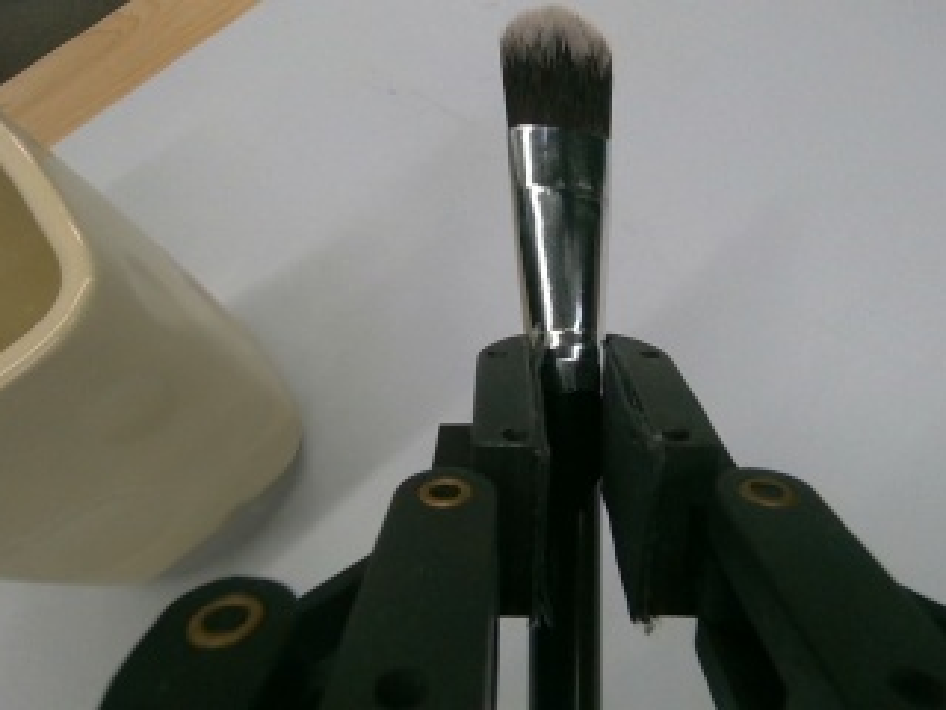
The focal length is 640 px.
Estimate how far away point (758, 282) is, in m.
0.220
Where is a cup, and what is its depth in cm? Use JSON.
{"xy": [87, 421], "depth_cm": 13.4}
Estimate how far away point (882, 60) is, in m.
0.251
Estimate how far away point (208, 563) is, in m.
0.206
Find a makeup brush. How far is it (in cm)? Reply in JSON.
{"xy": [551, 48], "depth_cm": 9.3}
